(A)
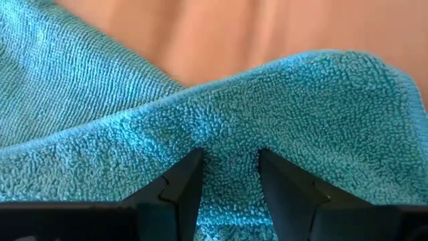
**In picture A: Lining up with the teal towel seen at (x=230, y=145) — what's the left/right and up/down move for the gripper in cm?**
Left by 0.3 cm, up by 1.1 cm

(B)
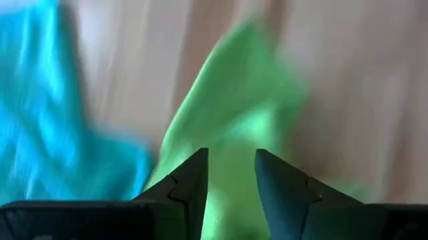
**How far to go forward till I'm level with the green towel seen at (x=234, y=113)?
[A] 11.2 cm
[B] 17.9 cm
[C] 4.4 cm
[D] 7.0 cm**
[D]

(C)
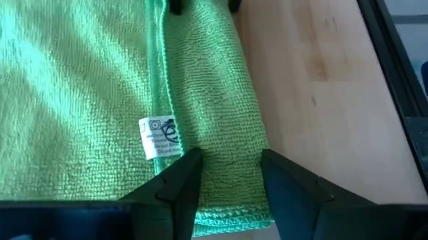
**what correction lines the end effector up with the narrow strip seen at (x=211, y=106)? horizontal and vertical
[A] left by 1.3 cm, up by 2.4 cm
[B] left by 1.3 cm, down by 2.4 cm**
[A]

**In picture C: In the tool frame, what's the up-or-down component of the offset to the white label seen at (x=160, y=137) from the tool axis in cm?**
Up by 1.0 cm

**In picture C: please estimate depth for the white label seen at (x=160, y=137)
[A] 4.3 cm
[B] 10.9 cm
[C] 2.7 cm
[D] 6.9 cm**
[B]

